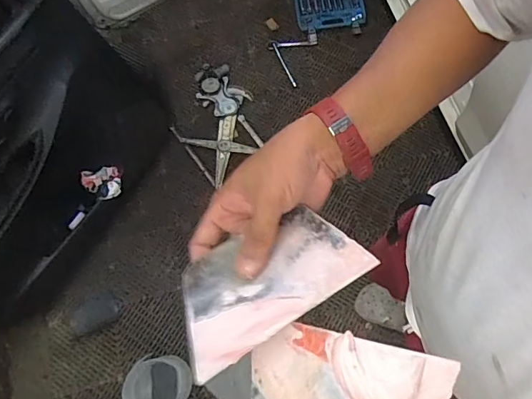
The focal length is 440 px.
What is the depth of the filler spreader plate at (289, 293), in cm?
34.2
